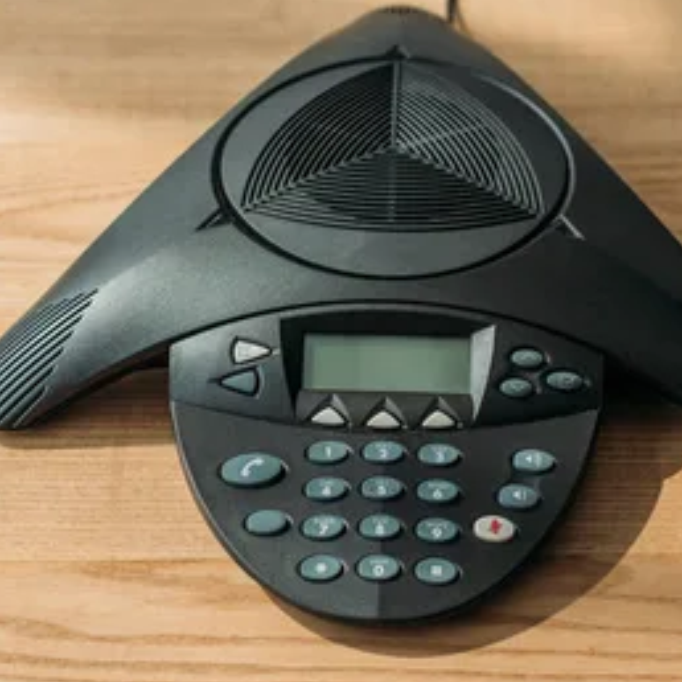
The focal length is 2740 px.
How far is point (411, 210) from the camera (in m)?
1.199
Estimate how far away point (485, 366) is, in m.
1.147
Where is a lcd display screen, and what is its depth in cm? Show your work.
Position in the image: (389, 363)
Edge pixels: (305, 360), (469, 366)
Apparent size = sqrt((469 - 305)^2 + (366 - 360)^2) = 164 px
Actual size: about 6.9 cm
Distance = focal length * actual size / apparent size = 2740 * 6.9 / 164 = 115.3 cm
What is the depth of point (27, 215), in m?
1.287
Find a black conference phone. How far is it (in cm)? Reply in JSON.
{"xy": [389, 326], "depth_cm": 115.9}
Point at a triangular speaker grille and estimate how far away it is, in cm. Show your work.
Position in the image: (395, 159)
Edge pixels: (257, 159), (527, 159)
Apparent size = 527 - 257 = 270 px
Actual size: about 12.1 cm
Distance = focal length * actual size / apparent size = 2740 * 12.1 / 270 = 122.8 cm
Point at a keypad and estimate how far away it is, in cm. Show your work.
Position in the image: (403, 498)
Edge pixels: (247, 532), (553, 461)
Apparent size = sqrt((553 - 247)^2 + (532 - 461)^2) = 314 px
Actual size: about 12.6 cm
Distance = focal length * actual size / apparent size = 2740 * 12.6 / 314 = 109.9 cm
